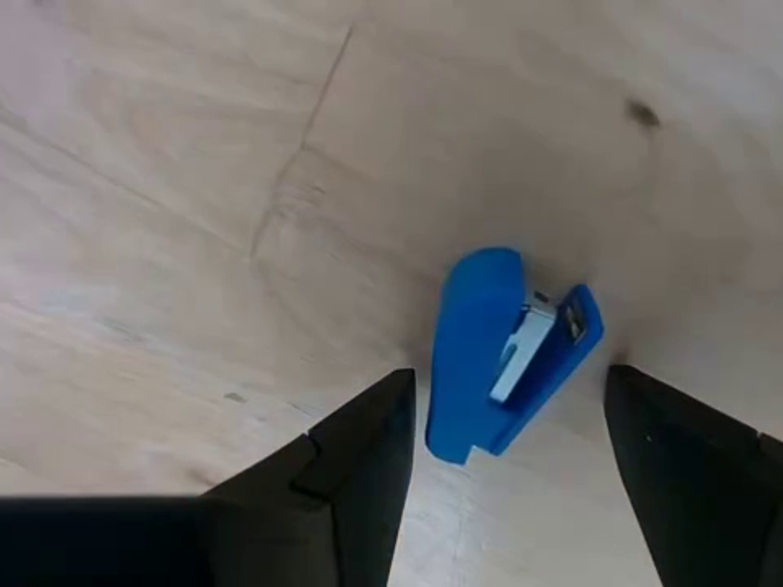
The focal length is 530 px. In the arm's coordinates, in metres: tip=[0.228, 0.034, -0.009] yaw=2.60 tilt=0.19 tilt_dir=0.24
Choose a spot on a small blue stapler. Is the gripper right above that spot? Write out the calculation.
Small blue stapler: pixel (503, 353)
Going straight down, the gripper lands at: (510, 386)
Offset right in the picture: about -0.001 m
Offset up in the picture: about 0.018 m
Picture right, in the arm's axes = (cos(yaw), sin(yaw)) = (cos(2.60), sin(2.60)) = (-0.857, 0.516)
Picture up, in the arm's axes = (-sin(yaw), cos(yaw)) = (-0.516, -0.857)
Move = offset right * picture right + offset up * picture up = -0.001 * (-0.857, 0.516) + 0.018 * (-0.516, -0.857) = (-0.008, -0.016) m
Target = tip + move = (0.228, 0.034) + (-0.008, -0.016) = (0.220, 0.018) m
Distance to move = sqrt((-0.008)^2 + (-0.016)^2) = 0.018 m
Lined up (within 0.02 m)? 0.018 < 0.02, so yes
